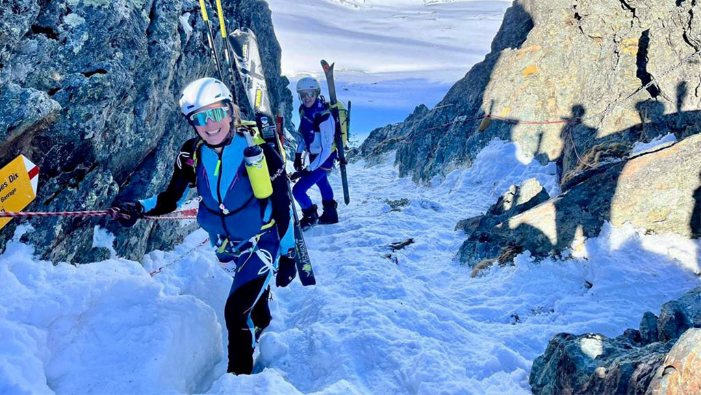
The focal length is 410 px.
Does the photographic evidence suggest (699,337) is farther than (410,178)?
No

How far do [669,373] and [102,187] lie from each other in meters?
6.07

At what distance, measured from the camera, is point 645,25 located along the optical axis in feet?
40.8

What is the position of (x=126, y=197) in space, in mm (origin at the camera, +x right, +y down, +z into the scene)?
(-3402, 5, 6211)

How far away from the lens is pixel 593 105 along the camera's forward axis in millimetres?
12555

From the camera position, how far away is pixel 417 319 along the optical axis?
219 inches

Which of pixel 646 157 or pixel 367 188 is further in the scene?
pixel 367 188

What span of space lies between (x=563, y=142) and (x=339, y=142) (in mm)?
7421

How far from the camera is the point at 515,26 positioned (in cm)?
1794

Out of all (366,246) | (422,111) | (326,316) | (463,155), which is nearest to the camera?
(326,316)

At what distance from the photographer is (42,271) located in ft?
13.3

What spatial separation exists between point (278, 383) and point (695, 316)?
3.80 m

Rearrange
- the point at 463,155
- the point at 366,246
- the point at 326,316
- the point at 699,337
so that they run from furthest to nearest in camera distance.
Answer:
1. the point at 463,155
2. the point at 366,246
3. the point at 326,316
4. the point at 699,337

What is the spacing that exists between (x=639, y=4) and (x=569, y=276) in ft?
36.2

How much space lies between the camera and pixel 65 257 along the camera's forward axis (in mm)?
4805

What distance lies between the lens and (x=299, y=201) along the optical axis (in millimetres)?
9844

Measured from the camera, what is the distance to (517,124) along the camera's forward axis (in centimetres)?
1448

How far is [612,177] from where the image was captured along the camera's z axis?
6980 millimetres

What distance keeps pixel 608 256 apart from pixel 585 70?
956cm

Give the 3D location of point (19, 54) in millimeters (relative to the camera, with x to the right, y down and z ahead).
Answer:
(-3421, -1475, 4230)

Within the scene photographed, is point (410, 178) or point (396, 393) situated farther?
point (410, 178)

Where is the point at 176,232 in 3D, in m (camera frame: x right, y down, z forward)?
(-3.18, 0.64, 7.47)

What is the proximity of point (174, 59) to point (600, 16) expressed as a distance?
44.5 ft
